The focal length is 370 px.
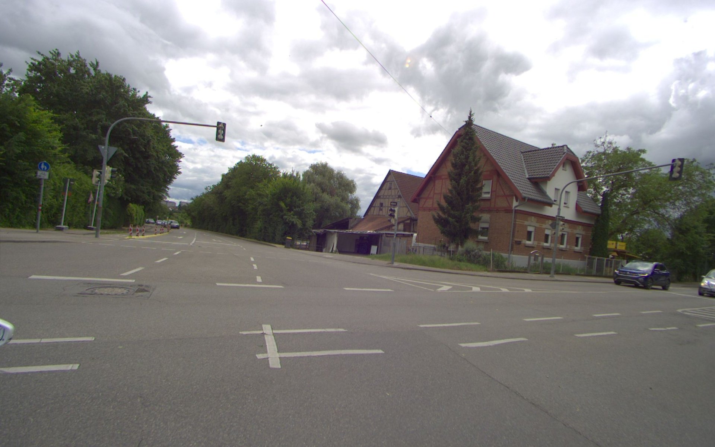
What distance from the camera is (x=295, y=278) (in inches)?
426

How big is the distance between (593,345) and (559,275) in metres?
19.5

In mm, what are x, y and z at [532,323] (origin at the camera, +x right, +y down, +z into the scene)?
(3722, 1857, 7890)

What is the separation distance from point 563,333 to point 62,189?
90.4 ft

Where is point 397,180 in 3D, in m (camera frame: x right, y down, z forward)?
(5.09, -6.78, 48.95)

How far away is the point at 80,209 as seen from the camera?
2360 centimetres

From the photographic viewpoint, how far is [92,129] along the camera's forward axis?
104ft

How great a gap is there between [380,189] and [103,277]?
4530 centimetres

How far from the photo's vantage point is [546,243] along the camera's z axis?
2793cm

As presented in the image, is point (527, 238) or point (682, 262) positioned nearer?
point (527, 238)

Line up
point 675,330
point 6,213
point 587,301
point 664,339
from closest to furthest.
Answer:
1. point 664,339
2. point 675,330
3. point 587,301
4. point 6,213

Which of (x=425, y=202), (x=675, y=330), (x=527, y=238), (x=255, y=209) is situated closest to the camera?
(x=675, y=330)

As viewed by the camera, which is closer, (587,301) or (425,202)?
(587,301)

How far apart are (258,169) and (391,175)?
23.6 m

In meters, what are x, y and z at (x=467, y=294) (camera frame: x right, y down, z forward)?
(3.34, 1.79, 11.34)

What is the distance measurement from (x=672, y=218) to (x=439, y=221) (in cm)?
2599

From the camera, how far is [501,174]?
25.5 m

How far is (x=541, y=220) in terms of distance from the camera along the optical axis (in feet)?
86.3

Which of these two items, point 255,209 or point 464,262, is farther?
point 255,209

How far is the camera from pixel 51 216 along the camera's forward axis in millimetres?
22862

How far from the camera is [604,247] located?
28814mm

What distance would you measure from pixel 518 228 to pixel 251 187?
43.9 meters

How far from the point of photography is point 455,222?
79.6 ft
